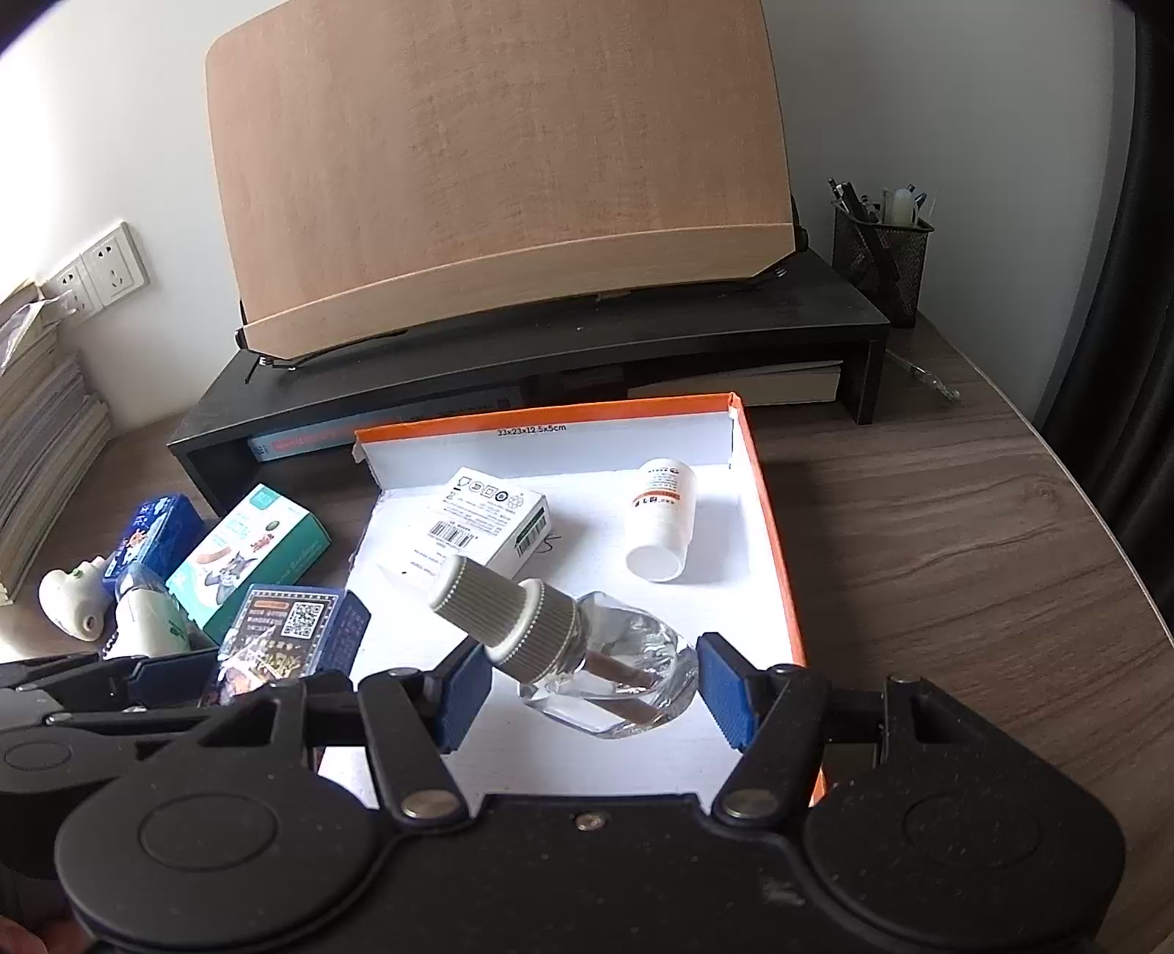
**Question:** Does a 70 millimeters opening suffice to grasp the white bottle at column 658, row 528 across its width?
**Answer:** Yes.

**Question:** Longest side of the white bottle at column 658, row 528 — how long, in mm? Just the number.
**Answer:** 63

